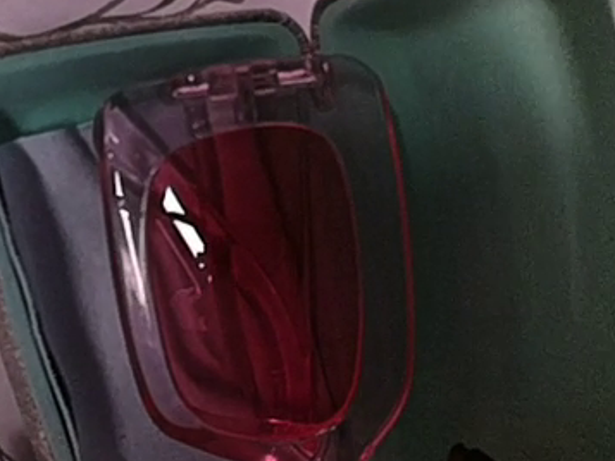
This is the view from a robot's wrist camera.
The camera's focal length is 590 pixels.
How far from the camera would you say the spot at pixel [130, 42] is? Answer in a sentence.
The camera is 90 mm from the spot at pixel [130, 42].
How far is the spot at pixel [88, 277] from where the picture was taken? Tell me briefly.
95 mm, roughly.
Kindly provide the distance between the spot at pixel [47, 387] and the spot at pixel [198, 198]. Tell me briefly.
About 43 mm, straight-line.
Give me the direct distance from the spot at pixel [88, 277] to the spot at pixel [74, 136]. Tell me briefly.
24 mm or so.
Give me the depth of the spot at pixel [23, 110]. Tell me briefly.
Approximately 87 mm.
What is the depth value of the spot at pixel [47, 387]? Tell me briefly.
Depth: 92 mm.
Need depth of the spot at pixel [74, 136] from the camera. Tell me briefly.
93 mm from the camera.
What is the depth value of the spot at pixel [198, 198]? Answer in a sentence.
I'd say 88 mm.
